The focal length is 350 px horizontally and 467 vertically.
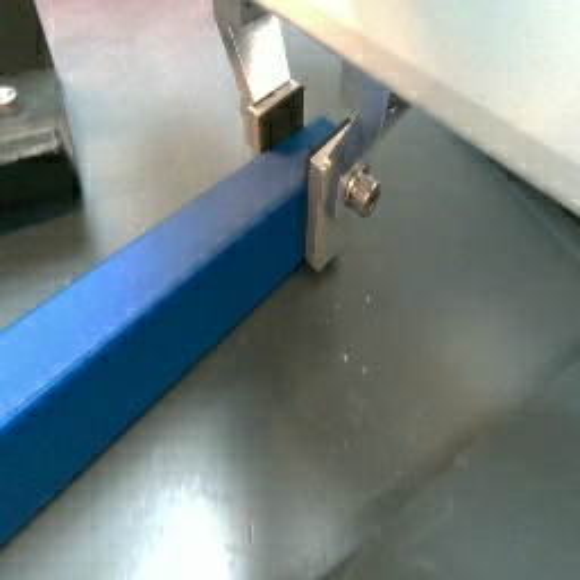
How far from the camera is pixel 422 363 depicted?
132 millimetres

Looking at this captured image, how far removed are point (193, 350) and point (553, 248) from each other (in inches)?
6.71

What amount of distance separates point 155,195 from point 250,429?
9.3 cm

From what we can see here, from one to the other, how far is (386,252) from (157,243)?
0.316 feet

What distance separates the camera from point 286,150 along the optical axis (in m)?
0.14

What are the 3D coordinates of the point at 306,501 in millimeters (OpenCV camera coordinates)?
(7, 48, 106)

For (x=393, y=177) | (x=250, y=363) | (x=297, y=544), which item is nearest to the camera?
(x=297, y=544)

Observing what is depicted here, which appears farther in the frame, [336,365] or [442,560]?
[336,365]

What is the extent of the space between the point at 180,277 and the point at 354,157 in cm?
6.3

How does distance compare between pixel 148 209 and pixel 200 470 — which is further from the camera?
pixel 148 209

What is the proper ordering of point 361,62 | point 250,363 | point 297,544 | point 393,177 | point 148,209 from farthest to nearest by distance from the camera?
point 393,177 > point 148,209 > point 250,363 > point 297,544 > point 361,62

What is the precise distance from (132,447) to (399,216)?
13.5cm

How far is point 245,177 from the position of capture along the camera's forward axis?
133 millimetres

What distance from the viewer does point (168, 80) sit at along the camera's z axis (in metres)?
0.21

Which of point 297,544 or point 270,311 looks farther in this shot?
point 270,311

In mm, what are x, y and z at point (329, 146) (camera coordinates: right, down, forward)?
(17, -40, 130)

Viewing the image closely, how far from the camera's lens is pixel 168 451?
10.9 centimetres

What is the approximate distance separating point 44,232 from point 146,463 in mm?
89

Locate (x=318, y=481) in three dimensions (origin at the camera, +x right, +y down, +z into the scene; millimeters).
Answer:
(11, 44, 109)

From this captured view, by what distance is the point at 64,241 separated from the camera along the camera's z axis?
0.469 ft

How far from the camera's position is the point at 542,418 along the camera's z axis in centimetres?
10.9

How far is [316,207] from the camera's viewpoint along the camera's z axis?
0.13 meters

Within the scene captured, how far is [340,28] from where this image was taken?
0.07 metres
